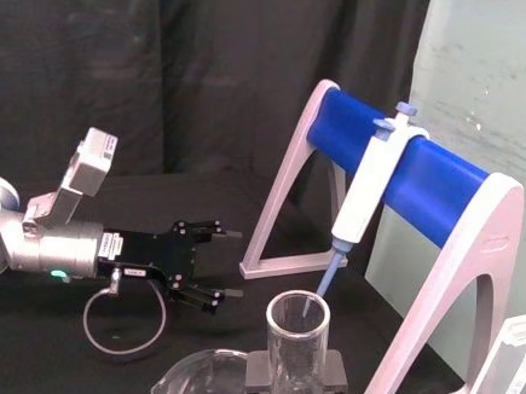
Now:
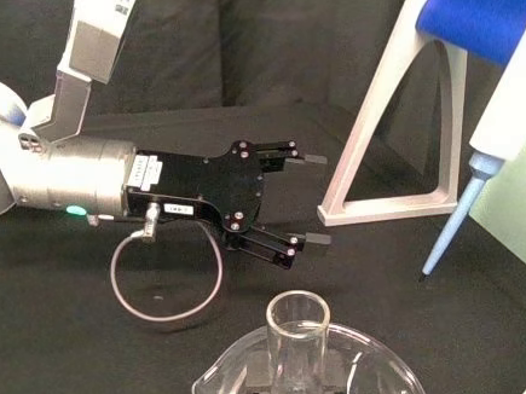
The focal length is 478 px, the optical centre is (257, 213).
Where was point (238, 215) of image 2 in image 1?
[178, 277]
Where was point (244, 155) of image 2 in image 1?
[182, 232]
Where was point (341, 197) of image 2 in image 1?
[257, 257]
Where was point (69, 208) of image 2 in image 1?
[53, 272]
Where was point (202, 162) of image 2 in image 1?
[152, 237]
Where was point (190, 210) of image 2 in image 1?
[143, 273]
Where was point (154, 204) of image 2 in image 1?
[117, 269]
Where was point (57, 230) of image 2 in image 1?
[32, 284]
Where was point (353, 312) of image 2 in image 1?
[262, 345]
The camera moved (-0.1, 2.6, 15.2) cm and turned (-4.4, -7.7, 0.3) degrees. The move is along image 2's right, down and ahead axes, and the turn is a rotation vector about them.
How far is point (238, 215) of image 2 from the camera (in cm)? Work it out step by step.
In image 1: (178, 277)
Lens distortion: small
Corrected for the turn = (178, 277) rotated by (4.4, 7.7, -0.3) degrees = (244, 240)
Disparity in y = 240 - 215 = 25 px
Pixels from centre = 240 - 213 = 27 px
Depth = (focal length * move down - pixels from centre * move ahead) / disparity = (478 * 2.6 - 27 * 15.2) / 25 = (1242.8 - 410.4) / 25 = 832.4 / 25 = 33.3 cm
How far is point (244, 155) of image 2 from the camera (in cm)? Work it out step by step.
In image 1: (182, 232)
Lens distortion: small
Corrected for the turn = (182, 232) rotated by (4.4, 7.7, -0.3) degrees = (247, 195)
Disparity in y = 195 - 155 = 40 px
Pixels from centre = 195 - 213 = -18 px
Depth = (focal length * move down - pixels from centre * move ahead) / disparity = (478 * 2.6 - (-18) * 15.2) / 40 = (1242.8 - (-273.6)) / 40 = 1516.4 / 40 = 37.9 cm
